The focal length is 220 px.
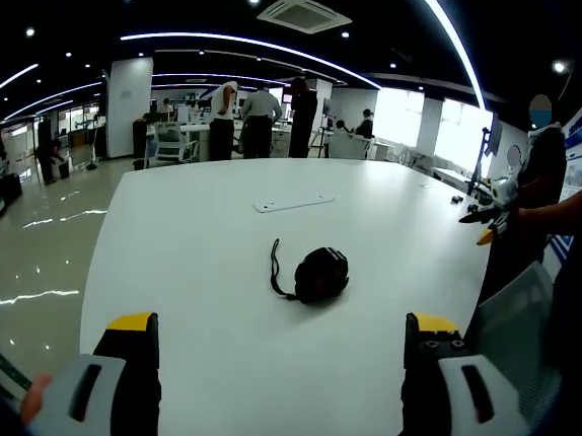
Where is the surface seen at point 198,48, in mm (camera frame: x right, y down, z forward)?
(-2167, -3990, 3466)

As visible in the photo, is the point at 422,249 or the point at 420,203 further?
the point at 420,203

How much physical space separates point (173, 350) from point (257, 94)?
3.151 m

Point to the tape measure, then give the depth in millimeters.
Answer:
(320,274), 304 millimeters

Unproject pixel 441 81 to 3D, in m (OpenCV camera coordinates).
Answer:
(3.815, -3.463, 3.552)

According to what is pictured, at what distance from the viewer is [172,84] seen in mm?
5007

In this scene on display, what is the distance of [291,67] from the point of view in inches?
212.78

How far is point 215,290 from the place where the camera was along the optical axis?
32.2 cm

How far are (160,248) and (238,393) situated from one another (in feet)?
1.069

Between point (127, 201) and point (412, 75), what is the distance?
619.5 centimetres

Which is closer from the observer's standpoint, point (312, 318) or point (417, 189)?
point (312, 318)

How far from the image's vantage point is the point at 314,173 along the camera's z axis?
1.054 metres

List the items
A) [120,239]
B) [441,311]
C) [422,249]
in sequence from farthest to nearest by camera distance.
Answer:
1. [422,249]
2. [120,239]
3. [441,311]

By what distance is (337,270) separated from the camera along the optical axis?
313 mm

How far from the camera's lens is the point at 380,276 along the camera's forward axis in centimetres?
40.6

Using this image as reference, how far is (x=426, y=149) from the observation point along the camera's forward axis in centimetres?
484.9

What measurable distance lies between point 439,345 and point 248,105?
324.3 cm

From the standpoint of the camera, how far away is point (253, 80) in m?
5.666
